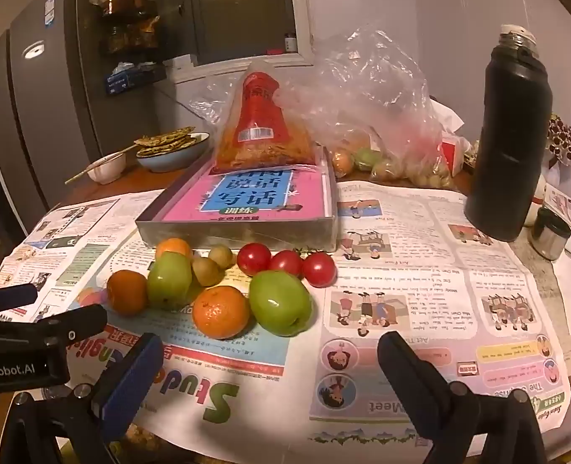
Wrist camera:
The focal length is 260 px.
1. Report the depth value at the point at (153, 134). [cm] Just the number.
128.8
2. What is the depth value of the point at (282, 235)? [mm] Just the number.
252
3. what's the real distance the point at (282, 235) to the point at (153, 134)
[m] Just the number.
1.412
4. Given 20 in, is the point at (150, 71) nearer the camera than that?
No.
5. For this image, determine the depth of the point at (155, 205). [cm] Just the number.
30.8
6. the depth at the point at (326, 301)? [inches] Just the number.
8.3
